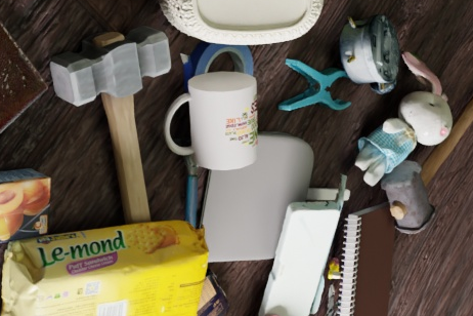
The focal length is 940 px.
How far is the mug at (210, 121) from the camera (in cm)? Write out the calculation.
Endpoints: (212, 71), (212, 171)
True size ~ 10.9 cm
Size in pixels = 171 - 71 = 100 px
Distance from the camera = focal length * true size / size in pixels = 940 * 10.9 / 100 = 102.5 cm
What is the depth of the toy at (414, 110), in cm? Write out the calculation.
Endpoints: (428, 68), (369, 186)
True size ~ 18.3 cm
Size in pixels = sqrt((428 - 369)**2 + (186 - 68)**2) = 132 px
Distance from the camera = focal length * true size / size in pixels = 940 * 18.3 / 132 = 130.3 cm
